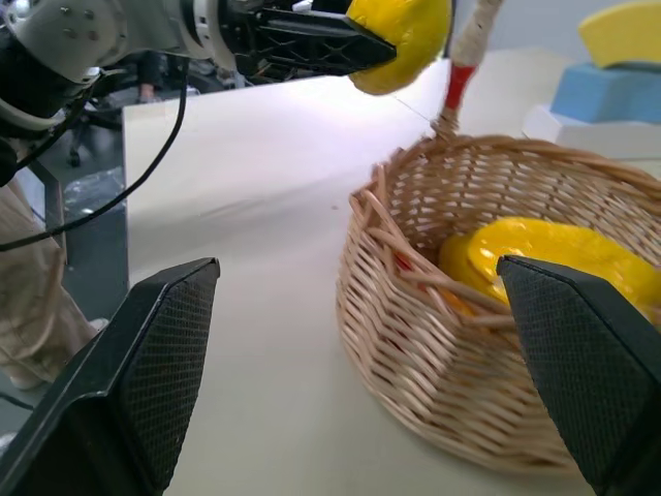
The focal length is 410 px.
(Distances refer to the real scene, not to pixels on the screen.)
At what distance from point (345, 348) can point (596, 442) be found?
0.181 metres

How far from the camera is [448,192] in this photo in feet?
0.928

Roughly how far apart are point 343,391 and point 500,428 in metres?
0.083

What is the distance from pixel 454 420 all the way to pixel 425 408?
1.4cm

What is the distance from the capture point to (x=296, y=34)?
213mm

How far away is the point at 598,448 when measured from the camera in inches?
2.60

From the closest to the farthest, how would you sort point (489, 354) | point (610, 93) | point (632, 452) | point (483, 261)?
point (632, 452)
point (489, 354)
point (483, 261)
point (610, 93)

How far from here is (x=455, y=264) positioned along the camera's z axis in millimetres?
249

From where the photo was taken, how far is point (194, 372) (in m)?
0.082

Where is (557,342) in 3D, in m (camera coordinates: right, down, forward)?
(0.045, 0.019, 0.079)

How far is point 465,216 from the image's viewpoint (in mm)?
298

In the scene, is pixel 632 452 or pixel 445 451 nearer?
pixel 632 452

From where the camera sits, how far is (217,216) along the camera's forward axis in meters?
0.365

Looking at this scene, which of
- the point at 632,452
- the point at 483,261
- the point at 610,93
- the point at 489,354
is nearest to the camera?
the point at 632,452

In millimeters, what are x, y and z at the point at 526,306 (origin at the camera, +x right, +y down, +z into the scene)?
(46, 13, 92)

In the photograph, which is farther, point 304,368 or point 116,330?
point 304,368

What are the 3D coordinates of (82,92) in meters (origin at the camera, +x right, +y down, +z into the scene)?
(-0.158, -0.100, 0.262)

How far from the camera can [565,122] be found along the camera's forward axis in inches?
17.29

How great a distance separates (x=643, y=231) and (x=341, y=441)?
21.6 cm

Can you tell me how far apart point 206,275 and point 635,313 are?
3.25 inches

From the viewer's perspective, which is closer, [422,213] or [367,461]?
[367,461]

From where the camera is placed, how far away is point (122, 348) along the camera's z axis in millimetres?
61

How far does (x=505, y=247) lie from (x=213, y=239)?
224mm
